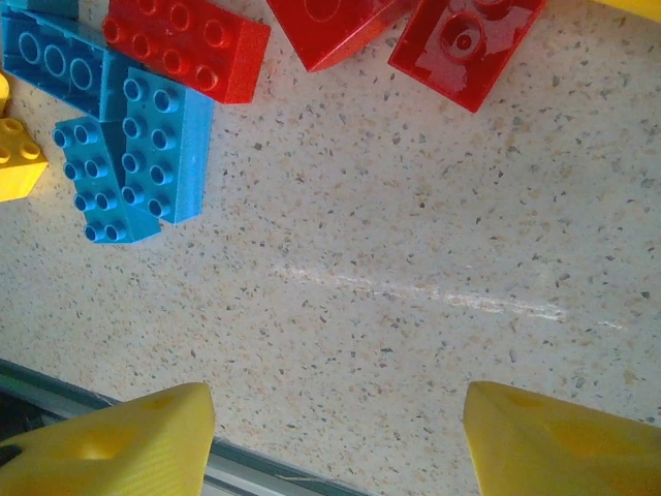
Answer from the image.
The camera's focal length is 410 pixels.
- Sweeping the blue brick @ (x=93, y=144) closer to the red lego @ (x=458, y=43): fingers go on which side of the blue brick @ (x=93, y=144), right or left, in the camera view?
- left
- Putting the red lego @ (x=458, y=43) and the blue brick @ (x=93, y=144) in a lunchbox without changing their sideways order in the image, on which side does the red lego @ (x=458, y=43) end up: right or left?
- right
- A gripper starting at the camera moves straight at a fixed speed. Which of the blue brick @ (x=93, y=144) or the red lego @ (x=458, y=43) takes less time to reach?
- the red lego
